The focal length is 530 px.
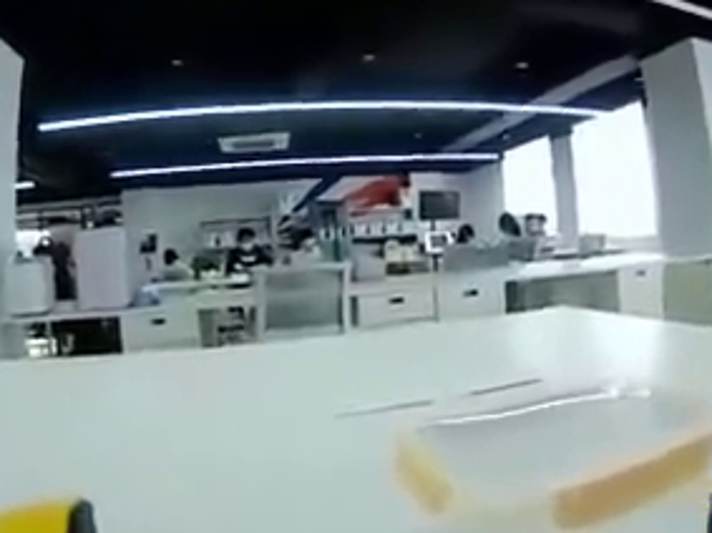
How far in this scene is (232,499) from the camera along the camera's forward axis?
16.29 inches

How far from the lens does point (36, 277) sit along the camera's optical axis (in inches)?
92.70

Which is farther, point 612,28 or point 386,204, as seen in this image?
point 386,204

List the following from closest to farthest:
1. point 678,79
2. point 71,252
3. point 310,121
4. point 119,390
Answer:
point 119,390 → point 71,252 → point 678,79 → point 310,121

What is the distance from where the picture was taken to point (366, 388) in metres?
0.77

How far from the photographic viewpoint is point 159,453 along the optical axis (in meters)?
0.53

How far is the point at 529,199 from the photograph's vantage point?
20.309ft

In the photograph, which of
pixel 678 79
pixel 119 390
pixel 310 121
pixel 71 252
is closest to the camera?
pixel 119 390

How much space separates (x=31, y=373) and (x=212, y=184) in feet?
15.69

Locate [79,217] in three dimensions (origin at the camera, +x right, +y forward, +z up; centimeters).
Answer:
(-305.8, 527.3, 52.4)

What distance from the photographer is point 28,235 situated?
16.762 ft

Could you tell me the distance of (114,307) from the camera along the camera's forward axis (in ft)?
7.88

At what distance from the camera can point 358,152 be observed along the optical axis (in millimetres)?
5639

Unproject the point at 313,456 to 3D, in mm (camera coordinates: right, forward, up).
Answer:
(-45, 511, -191)

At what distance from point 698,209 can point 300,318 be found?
357.2 cm

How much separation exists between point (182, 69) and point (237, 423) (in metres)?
4.26

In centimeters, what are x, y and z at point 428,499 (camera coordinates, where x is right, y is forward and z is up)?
(3.7, 26.3, -12.5)

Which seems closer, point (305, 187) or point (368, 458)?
point (368, 458)

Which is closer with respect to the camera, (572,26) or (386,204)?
(572,26)

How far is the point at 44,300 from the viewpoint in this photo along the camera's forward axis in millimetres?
2386

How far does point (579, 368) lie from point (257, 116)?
200.99 inches

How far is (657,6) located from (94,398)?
14.717 ft

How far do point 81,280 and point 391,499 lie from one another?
2437mm
